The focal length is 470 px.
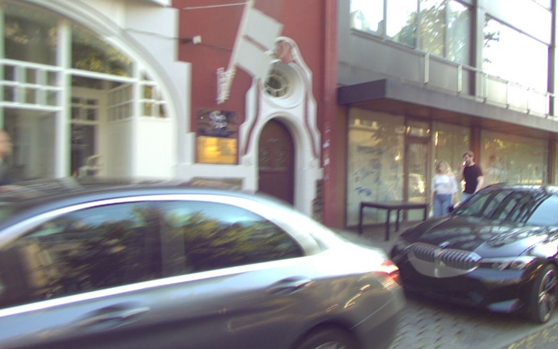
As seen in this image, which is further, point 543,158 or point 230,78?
point 543,158

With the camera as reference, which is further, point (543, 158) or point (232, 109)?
point (543, 158)

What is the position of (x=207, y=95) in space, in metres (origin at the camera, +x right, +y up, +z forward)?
(-1.22, 1.29, 7.96)

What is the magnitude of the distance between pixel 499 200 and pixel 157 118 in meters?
5.54

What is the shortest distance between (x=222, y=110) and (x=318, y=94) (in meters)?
2.38

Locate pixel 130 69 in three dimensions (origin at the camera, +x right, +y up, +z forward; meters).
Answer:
(-2.32, 1.59, 7.36)

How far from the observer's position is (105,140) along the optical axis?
26.7ft

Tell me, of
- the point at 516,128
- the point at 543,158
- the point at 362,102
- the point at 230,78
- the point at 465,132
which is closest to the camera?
the point at 230,78

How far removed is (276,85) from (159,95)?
360 cm

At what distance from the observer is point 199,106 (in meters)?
7.86

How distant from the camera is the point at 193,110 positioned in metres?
7.82

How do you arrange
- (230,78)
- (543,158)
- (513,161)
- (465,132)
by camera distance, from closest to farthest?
(230,78) < (465,132) < (513,161) < (543,158)

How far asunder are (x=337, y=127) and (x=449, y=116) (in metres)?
3.94

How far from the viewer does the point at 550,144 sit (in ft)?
58.7

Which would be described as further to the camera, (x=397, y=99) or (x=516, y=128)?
(x=516, y=128)

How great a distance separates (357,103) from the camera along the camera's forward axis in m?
10.4

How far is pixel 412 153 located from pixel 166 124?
6.91 m

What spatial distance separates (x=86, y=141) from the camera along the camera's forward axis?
8.38 m

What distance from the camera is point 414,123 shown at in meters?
12.1

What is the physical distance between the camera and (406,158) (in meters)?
11.8

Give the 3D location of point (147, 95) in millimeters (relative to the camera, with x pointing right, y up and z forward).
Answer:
(-2122, 1228, 7560)

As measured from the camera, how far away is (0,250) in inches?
123

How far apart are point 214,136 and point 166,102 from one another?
100cm
